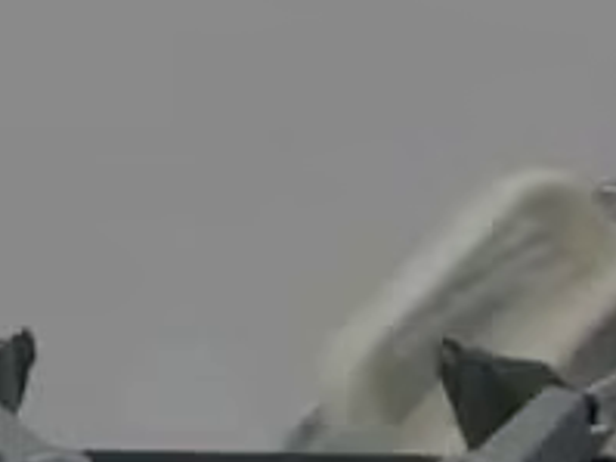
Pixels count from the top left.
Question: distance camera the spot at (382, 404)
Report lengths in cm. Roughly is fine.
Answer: 45 cm, roughly.

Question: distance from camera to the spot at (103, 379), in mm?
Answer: Its depth is about 640 mm.

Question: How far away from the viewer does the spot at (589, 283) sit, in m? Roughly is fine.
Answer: Approximately 0.43 m.

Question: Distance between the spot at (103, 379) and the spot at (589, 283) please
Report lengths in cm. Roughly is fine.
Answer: It comes to 33 cm.

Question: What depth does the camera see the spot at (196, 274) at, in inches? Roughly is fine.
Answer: About 26 in.

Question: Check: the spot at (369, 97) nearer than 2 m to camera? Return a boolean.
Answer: True

